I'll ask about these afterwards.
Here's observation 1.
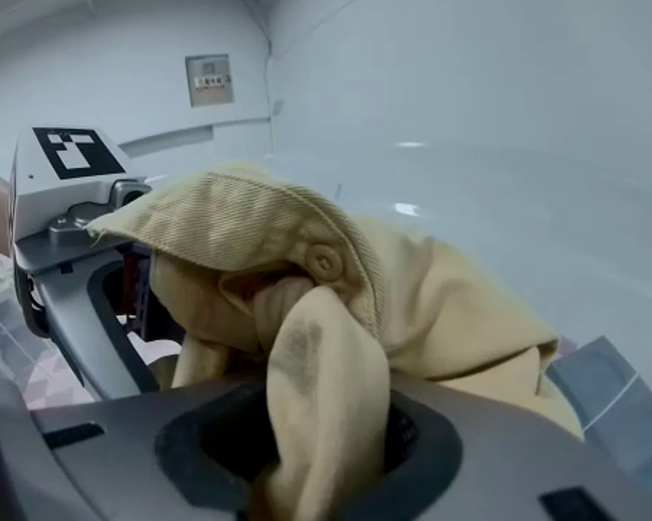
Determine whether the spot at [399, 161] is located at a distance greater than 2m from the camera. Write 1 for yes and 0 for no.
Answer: 0
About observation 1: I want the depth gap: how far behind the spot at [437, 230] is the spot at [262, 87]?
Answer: 0.71m
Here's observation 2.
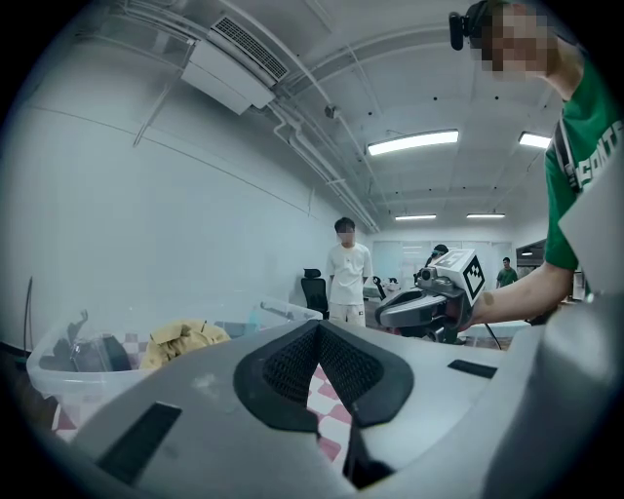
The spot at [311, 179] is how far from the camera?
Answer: 2.80m
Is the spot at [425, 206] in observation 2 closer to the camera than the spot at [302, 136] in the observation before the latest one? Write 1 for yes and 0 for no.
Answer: 0
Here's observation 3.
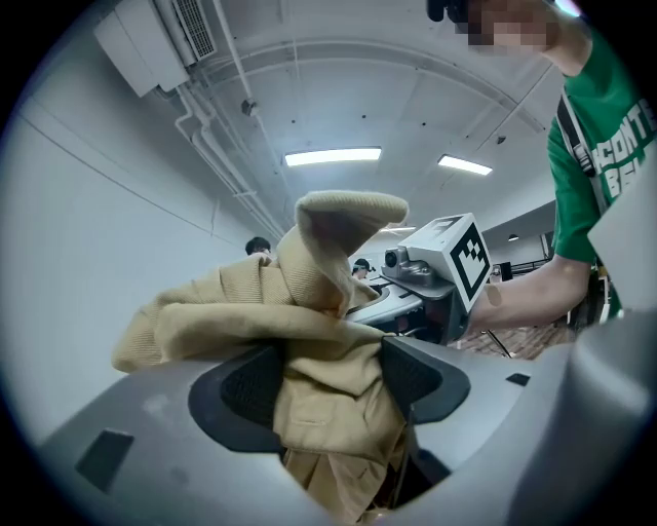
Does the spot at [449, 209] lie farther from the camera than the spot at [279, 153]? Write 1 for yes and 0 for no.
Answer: 1
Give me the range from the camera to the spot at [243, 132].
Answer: 1.79m
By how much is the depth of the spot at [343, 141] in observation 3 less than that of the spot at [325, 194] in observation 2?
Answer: 0.90m
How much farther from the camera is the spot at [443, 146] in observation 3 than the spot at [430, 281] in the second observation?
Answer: 1.96m
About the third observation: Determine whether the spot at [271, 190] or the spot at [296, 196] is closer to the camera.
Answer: The spot at [271, 190]
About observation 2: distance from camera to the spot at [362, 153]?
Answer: 2.02m
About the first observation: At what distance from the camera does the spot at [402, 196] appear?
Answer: 1.37m
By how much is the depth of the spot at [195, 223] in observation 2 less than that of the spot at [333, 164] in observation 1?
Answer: 0.52m
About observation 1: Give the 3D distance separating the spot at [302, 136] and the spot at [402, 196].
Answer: 1.17m
